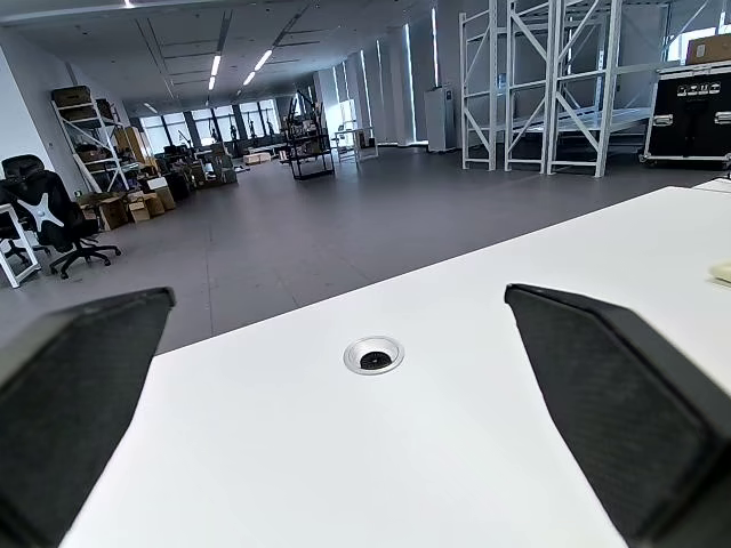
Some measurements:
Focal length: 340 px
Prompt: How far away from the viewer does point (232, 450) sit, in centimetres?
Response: It's 29.1 centimetres away.

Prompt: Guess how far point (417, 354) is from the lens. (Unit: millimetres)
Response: Roughly 371 millimetres from the viewpoint.

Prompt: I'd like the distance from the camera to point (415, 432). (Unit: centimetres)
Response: The camera is 28.1 centimetres from point (415, 432).

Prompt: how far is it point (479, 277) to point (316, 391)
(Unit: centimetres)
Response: 29.3 centimetres or so.

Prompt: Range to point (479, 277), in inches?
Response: About 19.8 inches from the camera.

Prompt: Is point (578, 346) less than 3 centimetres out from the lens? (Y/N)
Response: N

